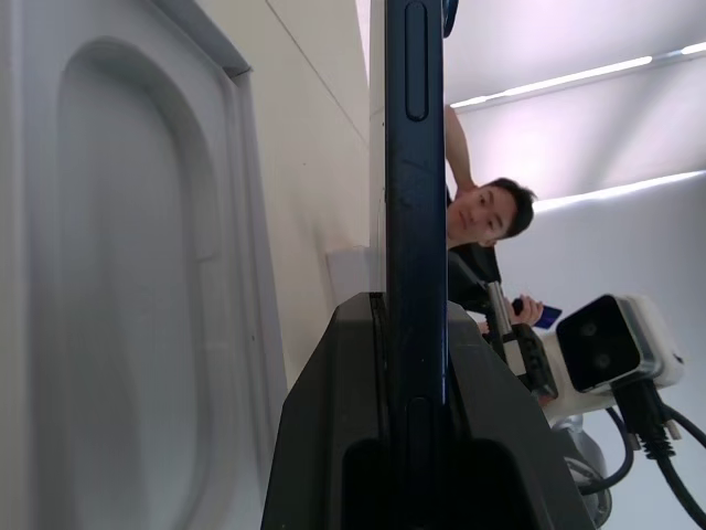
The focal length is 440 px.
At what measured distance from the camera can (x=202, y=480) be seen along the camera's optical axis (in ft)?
0.461

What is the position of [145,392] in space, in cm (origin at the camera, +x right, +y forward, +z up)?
(-6.0, 12.4, -3.6)

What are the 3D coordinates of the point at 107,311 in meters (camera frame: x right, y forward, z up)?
(-0.066, 0.116, -0.012)

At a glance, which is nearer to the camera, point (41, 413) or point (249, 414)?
point (41, 413)

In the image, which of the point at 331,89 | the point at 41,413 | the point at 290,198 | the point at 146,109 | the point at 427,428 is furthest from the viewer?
the point at 331,89

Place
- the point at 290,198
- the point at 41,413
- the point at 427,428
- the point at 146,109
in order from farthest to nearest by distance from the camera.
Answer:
the point at 290,198 → the point at 146,109 → the point at 41,413 → the point at 427,428

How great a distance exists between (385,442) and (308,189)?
304 millimetres

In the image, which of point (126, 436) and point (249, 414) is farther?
point (249, 414)

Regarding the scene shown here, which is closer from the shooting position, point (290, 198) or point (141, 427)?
point (141, 427)

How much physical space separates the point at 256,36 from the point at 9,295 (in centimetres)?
26.1

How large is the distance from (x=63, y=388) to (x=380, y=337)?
7.8 cm

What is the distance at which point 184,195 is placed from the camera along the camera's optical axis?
0.157 m

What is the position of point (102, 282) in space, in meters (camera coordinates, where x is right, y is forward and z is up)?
(-0.068, 0.116, -0.004)

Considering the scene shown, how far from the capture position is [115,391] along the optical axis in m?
0.113

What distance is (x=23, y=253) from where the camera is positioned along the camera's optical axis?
92 millimetres

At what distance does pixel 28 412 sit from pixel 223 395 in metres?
0.072

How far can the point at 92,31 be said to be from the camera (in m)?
0.113

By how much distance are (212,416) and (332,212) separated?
0.268 metres

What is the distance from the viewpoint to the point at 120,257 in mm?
124

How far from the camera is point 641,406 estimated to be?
20.6cm

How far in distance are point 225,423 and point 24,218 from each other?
0.308 feet

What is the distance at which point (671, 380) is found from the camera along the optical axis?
20.9 centimetres

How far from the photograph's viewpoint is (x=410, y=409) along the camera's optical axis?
6.0 cm
